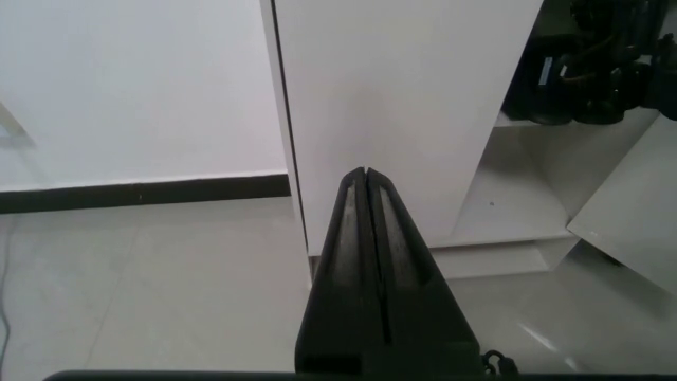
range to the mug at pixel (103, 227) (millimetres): No mug in view.
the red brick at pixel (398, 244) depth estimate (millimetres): No red brick in view.
